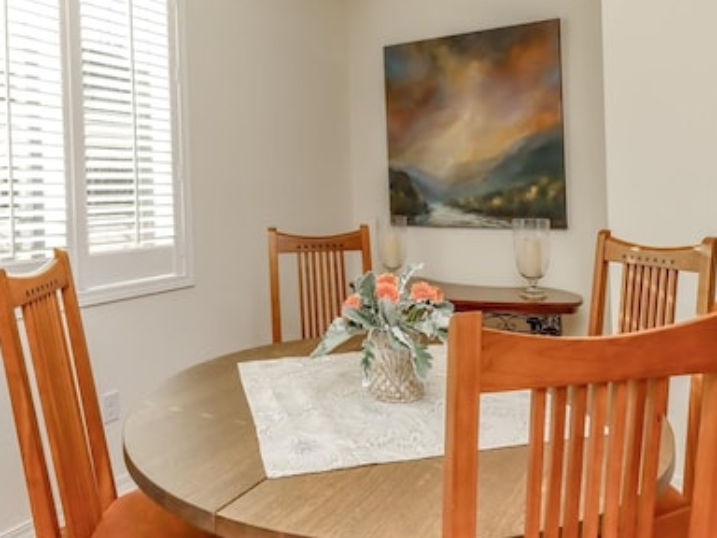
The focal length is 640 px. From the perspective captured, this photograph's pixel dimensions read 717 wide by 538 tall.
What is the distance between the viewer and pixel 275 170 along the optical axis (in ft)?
11.4

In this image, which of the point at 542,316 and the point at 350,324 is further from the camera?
the point at 542,316

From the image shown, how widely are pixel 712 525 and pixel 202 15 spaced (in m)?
2.88

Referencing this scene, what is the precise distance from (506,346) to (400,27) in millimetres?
3546

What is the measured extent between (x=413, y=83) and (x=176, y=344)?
2072 millimetres

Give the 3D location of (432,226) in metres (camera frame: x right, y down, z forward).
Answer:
(0.44, -0.25, 3.86)

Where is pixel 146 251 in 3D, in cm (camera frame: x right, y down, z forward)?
(-91, -7, 272)

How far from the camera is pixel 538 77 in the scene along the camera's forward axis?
3.43 m

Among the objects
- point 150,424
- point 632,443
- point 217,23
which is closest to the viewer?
point 632,443

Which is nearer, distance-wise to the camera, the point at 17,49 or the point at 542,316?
the point at 17,49

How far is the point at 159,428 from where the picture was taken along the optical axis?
4.34ft

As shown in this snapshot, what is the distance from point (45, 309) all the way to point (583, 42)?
2.98 m

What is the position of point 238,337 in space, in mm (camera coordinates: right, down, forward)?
(-607, 344, 3208)

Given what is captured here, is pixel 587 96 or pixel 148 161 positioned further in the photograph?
pixel 587 96

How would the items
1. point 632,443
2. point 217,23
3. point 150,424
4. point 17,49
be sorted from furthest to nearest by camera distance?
point 217,23
point 17,49
point 150,424
point 632,443

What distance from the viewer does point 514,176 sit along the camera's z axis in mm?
3549

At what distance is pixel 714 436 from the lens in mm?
822

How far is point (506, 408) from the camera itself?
4.71ft

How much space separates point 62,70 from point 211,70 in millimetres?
826

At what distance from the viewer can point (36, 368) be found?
4.08 feet

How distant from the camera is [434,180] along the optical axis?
3.80 metres

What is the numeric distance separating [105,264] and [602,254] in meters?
1.84

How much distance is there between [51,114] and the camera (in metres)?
2.31
